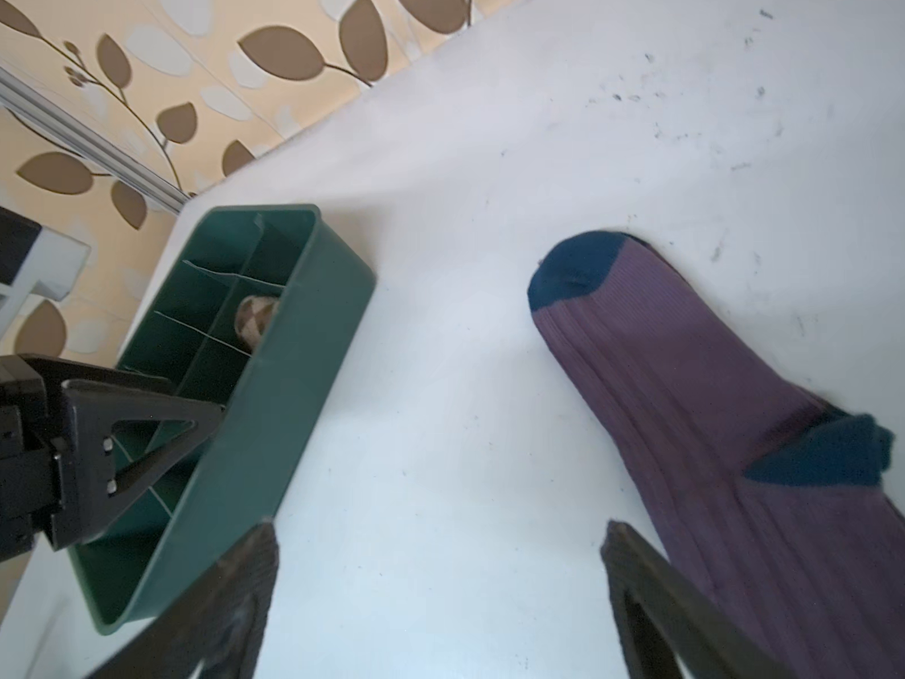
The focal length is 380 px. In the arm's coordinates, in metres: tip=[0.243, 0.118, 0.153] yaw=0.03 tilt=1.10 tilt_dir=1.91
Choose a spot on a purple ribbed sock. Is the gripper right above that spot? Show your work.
Purple ribbed sock: at (815, 566)
Going straight down, the gripper lands at: (571, 561)
Error right in the image: about 0.095 m
Error up in the image: about -0.004 m
Image right, in the arm's axes = (cos(yaw), sin(yaw)) = (cos(0.03), sin(0.03)) = (1.000, 0.030)
Image up, in the arm's axes = (-sin(yaw), cos(yaw)) = (-0.030, 1.000)
Move = error right * image right + error up * image up = 0.095 * (1.000, 0.030) + (-0.004) * (-0.030, 1.000) = (0.095, -0.001) m
New position = tip + move = (0.243, 0.118) + (0.095, -0.001) = (0.338, 0.117) m
Length of the move = sqrt(0.095^2 + (-0.001)^2) = 0.095 m
Lined up (within 0.02 m)? 0.095 >= 0.02, so no
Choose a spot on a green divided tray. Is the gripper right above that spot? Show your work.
Green divided tray: at (257, 250)
Going straight down, the gripper lands at: (571, 561)
Error right in the image: about -0.242 m
Error up in the image: about 0.252 m
Image right, in the arm's axes = (cos(yaw), sin(yaw)) = (cos(0.03), sin(0.03)) = (1.000, 0.030)
Image up, in the arm's axes = (-sin(yaw), cos(yaw)) = (-0.030, 1.000)
Move = error right * image right + error up * image up = -0.242 * (1.000, 0.030) + 0.252 * (-0.030, 1.000) = (-0.250, 0.245) m
New position = tip + move = (0.243, 0.118) + (-0.250, 0.245) = (-0.007, 0.363) m
Length of the move = sqrt((-0.250)^2 + 0.245^2) = 0.350 m
Lined up (within 0.02 m)? 0.350 >= 0.02, so no
